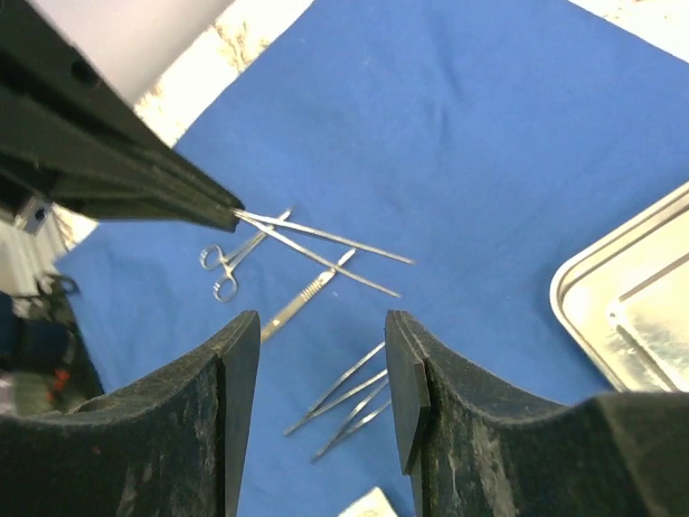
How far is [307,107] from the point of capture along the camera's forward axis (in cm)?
47.5

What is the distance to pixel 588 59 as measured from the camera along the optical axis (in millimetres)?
366

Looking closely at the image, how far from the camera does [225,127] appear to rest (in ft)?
1.70

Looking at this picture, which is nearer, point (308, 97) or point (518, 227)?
point (518, 227)

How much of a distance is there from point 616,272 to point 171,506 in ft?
1.09

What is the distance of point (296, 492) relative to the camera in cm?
35.9

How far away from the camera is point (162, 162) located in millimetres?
181

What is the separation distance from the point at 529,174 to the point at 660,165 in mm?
90

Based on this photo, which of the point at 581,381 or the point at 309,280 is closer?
the point at 581,381

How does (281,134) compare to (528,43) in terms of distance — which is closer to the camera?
(528,43)

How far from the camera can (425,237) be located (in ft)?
1.24

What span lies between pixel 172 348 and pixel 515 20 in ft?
1.51

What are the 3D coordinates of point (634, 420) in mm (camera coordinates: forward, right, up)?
(33, 22, -12)

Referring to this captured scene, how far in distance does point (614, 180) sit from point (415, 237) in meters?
0.16

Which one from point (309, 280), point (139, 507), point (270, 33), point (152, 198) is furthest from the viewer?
point (270, 33)

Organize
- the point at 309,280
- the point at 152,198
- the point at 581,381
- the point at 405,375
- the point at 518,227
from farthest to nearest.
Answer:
the point at 309,280 > the point at 518,227 > the point at 581,381 > the point at 152,198 > the point at 405,375

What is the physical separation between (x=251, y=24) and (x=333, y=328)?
0.42m

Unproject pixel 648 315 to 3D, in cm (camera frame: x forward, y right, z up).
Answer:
(29.9, 20.9, -3.9)

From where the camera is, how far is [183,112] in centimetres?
56.9

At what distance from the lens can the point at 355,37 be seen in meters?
0.48

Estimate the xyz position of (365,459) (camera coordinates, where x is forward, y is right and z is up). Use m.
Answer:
(0.343, 0.016, -0.158)

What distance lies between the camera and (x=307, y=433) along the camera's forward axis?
0.37 meters

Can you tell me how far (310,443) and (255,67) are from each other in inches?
16.63
